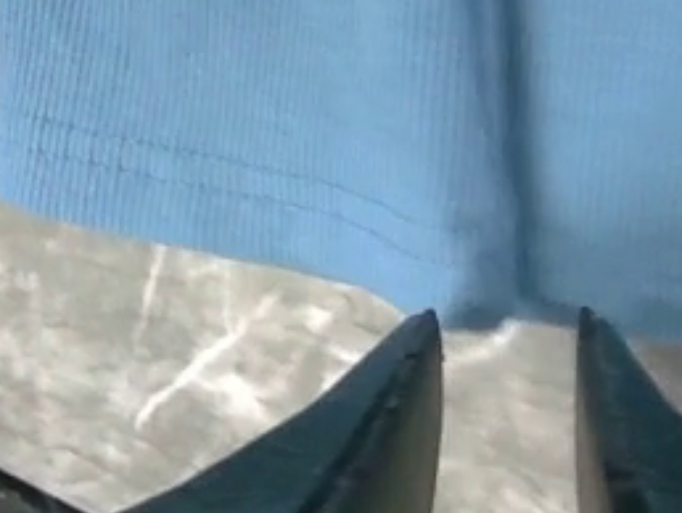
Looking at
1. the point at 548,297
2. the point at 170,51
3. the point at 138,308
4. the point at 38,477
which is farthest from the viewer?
the point at 38,477

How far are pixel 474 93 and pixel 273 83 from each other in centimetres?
3.8

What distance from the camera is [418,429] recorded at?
129 millimetres

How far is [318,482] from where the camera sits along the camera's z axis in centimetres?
9.1

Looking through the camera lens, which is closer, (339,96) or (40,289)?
(339,96)

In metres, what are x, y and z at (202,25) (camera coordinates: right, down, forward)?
(-0.023, -0.040, 0.186)

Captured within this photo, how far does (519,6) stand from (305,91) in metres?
0.042

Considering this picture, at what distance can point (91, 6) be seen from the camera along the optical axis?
197 millimetres

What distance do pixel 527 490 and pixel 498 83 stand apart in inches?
2.91

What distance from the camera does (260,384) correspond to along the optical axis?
209 millimetres

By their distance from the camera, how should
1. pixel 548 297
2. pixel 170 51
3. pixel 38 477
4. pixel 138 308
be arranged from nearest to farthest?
1. pixel 548 297
2. pixel 170 51
3. pixel 138 308
4. pixel 38 477

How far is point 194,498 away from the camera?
0.295 feet

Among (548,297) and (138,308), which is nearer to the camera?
(548,297)

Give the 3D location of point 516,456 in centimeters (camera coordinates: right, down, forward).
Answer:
(3.1, 3.6, 18.4)

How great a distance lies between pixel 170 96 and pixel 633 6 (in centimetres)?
8.8

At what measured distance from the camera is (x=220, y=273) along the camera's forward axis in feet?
0.670

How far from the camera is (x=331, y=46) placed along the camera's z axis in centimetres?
17.5

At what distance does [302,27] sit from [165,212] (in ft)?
0.161

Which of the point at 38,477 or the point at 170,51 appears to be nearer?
the point at 170,51

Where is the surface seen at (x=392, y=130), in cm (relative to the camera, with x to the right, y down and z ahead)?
(0.9, -2.1, 17.2)

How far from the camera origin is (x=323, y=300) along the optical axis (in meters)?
0.194

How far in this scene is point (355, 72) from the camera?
17.3cm

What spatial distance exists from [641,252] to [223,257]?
0.266 feet
